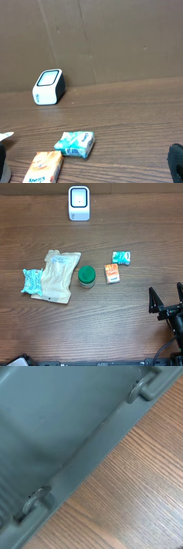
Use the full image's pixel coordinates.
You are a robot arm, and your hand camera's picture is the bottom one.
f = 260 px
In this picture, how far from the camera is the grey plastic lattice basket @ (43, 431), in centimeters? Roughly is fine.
Approx. 43 centimeters
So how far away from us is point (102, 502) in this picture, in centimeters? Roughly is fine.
Approx. 42 centimeters
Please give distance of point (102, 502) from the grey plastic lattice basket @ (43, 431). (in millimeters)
Approx. 152 millimeters
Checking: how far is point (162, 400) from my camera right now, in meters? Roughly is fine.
Approx. 0.44 meters
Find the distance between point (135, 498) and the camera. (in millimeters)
Approx. 418 millimeters
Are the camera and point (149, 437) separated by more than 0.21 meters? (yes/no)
Yes
